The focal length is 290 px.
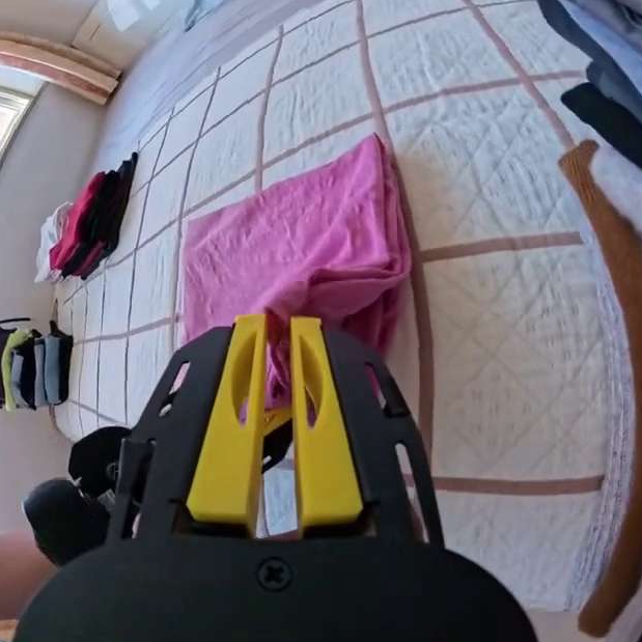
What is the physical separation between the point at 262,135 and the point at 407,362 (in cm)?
37.9

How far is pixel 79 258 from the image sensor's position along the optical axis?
612 millimetres

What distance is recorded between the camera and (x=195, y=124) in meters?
0.512

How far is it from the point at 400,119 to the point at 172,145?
530mm

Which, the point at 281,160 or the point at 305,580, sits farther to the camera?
the point at 281,160

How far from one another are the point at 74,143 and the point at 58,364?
51.82 inches

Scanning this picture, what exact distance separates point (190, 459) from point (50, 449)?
1555 mm

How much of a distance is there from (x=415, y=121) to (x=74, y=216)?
0.859m

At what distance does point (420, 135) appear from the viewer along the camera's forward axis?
261 millimetres

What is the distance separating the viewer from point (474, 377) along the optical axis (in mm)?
208

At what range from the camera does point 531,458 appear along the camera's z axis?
171 millimetres

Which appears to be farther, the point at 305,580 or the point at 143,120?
the point at 143,120

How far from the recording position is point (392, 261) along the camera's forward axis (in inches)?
8.96

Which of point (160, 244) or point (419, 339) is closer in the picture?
point (419, 339)

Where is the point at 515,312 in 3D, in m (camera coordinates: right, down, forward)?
(0.152, -0.010, 0.201)

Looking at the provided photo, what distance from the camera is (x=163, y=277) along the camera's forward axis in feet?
1.490

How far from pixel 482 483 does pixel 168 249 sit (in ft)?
1.779

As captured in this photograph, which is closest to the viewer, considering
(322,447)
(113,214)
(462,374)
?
(322,447)

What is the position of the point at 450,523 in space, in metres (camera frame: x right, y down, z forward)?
(0.111, 0.158, 0.188)

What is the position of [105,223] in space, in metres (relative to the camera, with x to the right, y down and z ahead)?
(-0.531, -0.266, 0.588)

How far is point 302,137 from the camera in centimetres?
34.4

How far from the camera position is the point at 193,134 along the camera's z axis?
507 millimetres

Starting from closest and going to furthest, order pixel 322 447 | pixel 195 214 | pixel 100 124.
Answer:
pixel 322 447 → pixel 195 214 → pixel 100 124
